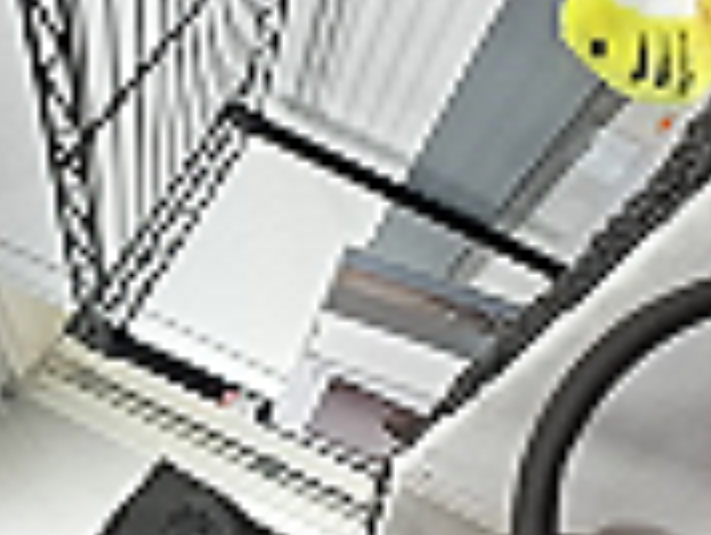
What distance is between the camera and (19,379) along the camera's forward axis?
2.590 m

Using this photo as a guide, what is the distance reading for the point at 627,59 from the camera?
0.442 m

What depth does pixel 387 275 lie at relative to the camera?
587 mm

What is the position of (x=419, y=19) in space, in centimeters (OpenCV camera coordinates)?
(6.6, -25.4, 70.0)

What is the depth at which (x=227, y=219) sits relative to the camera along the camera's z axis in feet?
3.779

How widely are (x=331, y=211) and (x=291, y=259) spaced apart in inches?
7.37

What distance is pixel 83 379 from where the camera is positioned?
265.6 centimetres

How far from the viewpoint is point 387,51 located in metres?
0.752

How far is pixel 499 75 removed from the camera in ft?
2.187

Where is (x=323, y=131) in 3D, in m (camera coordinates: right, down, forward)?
(-0.040, -0.176, 0.902)

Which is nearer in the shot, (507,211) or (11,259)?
(507,211)

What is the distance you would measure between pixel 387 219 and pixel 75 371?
2062mm

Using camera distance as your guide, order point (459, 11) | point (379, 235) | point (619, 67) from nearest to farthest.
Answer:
point (619, 67)
point (459, 11)
point (379, 235)

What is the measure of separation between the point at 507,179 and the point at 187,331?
3.272 ft

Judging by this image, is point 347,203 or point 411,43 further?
point 347,203

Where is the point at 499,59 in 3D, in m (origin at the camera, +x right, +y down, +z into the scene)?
(0.138, -0.199, 0.651)

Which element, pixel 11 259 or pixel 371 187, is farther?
pixel 11 259

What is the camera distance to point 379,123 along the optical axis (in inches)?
33.28

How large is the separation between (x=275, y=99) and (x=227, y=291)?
545mm

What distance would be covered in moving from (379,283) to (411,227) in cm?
36.2

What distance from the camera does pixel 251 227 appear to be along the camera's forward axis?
3.730 ft

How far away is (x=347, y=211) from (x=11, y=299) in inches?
62.72

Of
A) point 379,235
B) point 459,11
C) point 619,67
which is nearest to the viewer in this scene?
point 619,67
